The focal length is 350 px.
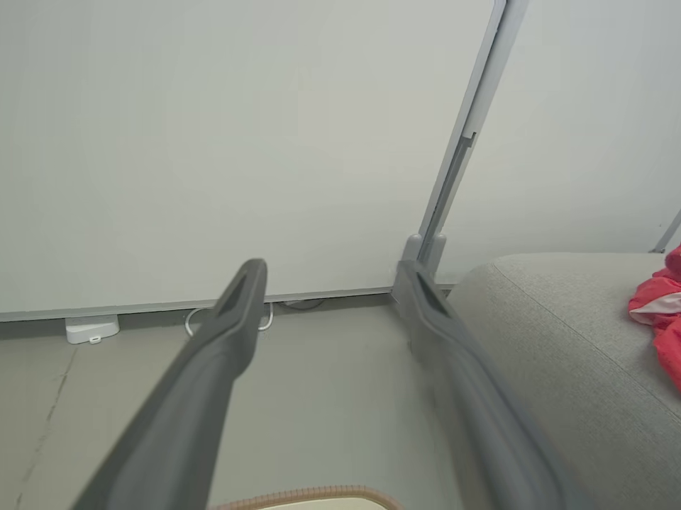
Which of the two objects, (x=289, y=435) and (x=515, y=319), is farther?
(x=289, y=435)

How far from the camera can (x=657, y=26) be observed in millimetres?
780

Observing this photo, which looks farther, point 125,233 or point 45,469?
point 125,233

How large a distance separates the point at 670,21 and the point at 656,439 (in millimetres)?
1015

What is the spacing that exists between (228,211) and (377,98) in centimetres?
36.1

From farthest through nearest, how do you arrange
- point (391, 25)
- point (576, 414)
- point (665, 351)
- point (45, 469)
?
1. point (391, 25)
2. point (45, 469)
3. point (576, 414)
4. point (665, 351)

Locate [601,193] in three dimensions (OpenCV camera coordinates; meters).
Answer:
(0.818, -0.194, 1.052)

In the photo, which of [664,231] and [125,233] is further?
[664,231]

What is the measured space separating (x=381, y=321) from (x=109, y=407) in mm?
619

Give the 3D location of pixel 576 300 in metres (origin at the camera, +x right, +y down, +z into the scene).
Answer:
(0.339, 0.066, 0.491)

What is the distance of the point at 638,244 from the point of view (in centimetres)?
130.1

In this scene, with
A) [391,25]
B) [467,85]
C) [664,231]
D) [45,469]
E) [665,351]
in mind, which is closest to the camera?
[665,351]

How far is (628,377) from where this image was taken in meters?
0.390

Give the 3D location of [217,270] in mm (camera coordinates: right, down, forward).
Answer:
(-258, 33, 734)

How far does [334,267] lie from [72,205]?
0.526m

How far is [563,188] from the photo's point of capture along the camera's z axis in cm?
97.8

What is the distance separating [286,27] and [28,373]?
75.5cm

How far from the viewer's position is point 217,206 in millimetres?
661

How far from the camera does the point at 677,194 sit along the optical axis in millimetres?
1209

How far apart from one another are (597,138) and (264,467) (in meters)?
1.118

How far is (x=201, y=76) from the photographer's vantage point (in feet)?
1.767

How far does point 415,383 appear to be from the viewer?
773 millimetres

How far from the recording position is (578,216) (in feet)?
3.522
